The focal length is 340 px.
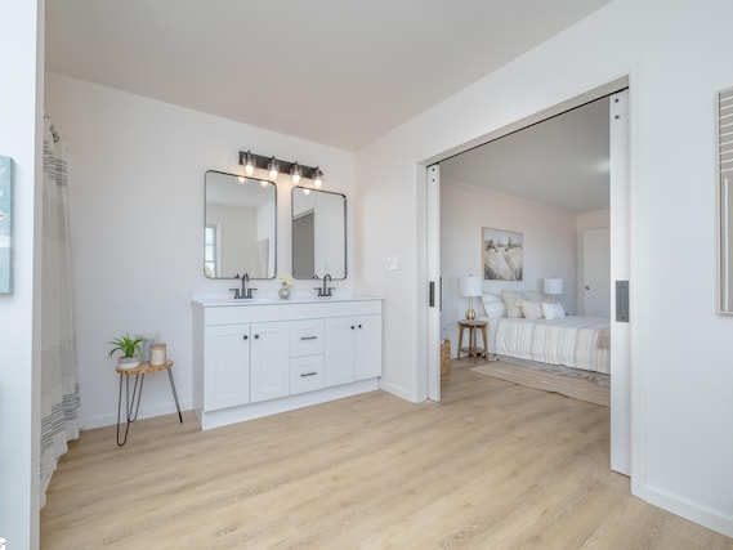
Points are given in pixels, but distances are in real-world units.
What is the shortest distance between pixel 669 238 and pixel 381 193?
8.01 feet

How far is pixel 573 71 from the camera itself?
1.90 m

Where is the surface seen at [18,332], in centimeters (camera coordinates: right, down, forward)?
(-127, 21, 129)

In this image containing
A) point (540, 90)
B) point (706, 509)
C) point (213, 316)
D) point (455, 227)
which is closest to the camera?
point (706, 509)

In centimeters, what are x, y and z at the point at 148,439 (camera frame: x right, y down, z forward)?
(-151, 115, 240)

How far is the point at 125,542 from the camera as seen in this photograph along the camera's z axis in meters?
1.44

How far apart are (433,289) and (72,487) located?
8.86ft

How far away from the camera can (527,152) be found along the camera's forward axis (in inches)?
149

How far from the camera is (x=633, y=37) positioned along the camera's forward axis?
65.0 inches

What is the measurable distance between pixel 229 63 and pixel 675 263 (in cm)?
290

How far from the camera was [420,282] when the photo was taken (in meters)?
3.08

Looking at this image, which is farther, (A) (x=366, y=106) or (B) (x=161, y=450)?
(A) (x=366, y=106)

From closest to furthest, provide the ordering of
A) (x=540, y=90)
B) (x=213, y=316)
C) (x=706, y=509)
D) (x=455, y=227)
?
(x=706, y=509) < (x=540, y=90) < (x=213, y=316) < (x=455, y=227)

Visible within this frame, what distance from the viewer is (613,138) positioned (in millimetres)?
1864

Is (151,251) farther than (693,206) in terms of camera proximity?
Yes

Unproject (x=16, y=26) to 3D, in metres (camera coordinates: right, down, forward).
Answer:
(-1.30, -0.92, 1.31)

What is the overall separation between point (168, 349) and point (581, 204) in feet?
22.8

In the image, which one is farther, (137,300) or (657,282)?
(137,300)

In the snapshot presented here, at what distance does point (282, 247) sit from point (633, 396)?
2.99m

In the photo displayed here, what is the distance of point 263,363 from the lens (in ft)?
9.07

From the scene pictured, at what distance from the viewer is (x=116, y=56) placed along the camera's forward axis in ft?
7.58

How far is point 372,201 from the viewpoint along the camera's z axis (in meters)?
3.64

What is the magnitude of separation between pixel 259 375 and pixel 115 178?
192 centimetres
